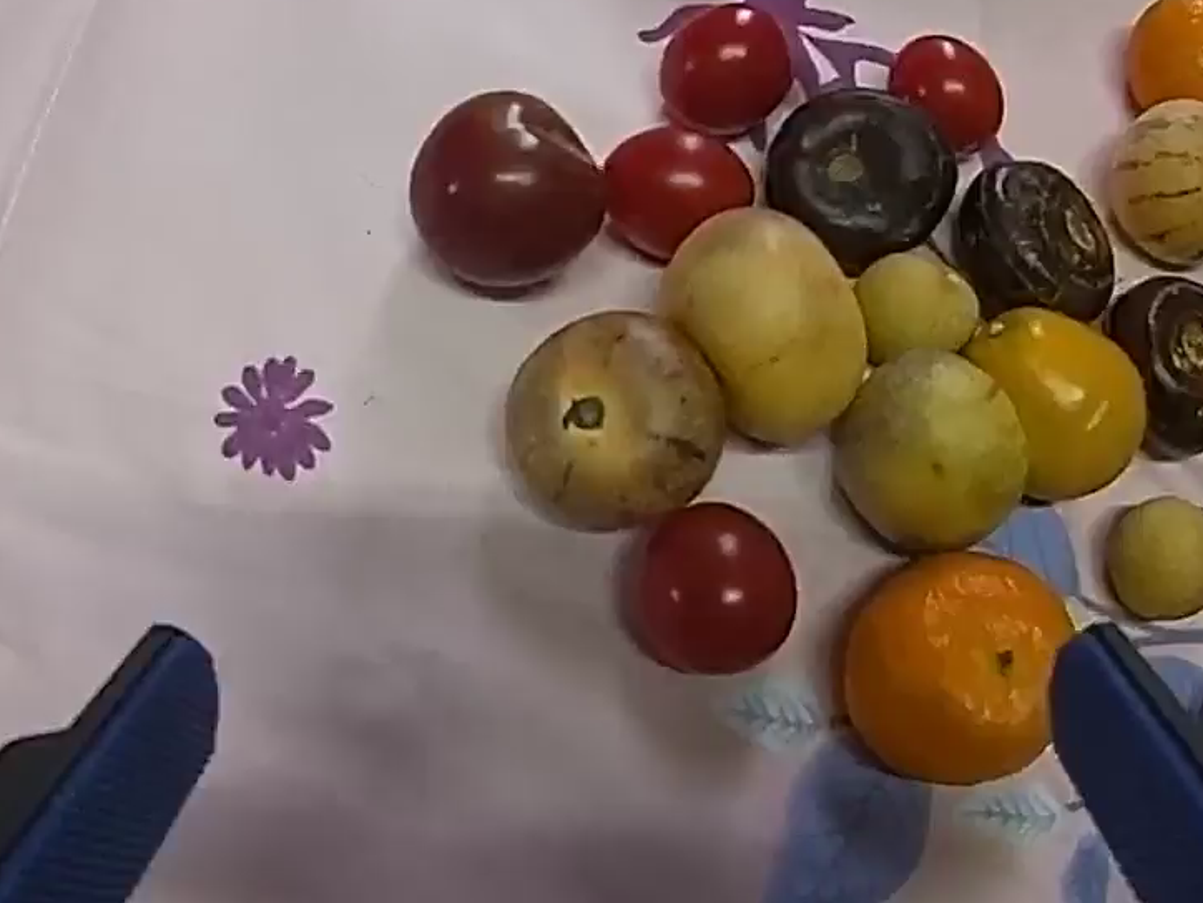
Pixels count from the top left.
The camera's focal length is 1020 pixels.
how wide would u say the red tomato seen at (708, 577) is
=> 1.2 inches
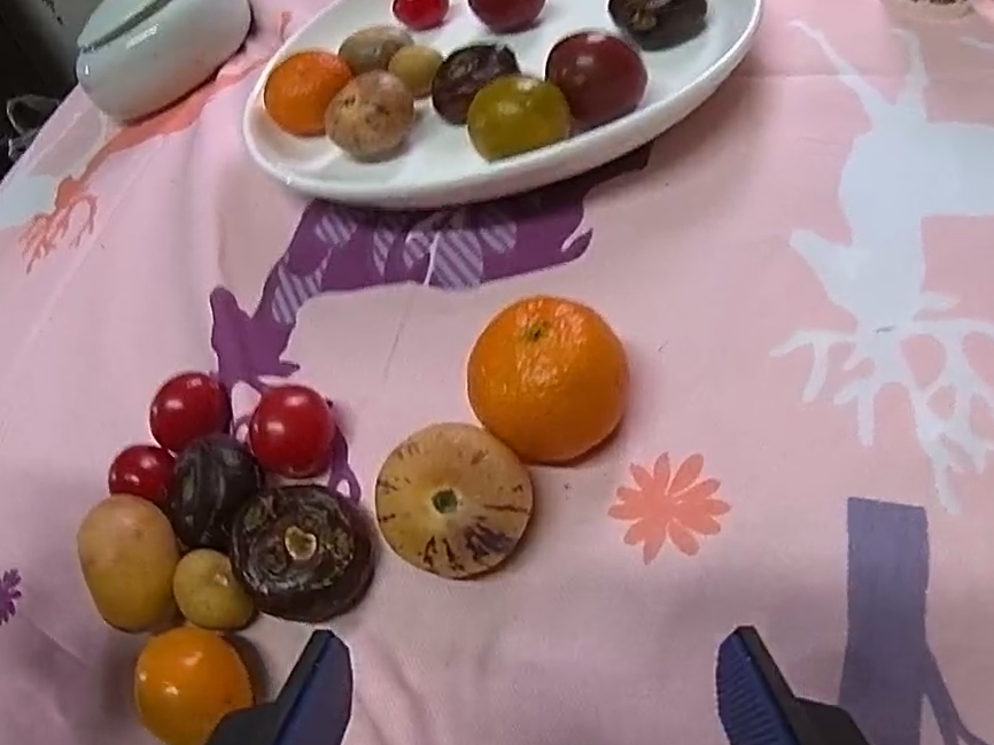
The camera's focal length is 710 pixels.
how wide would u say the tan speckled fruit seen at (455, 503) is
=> 1.6 inches
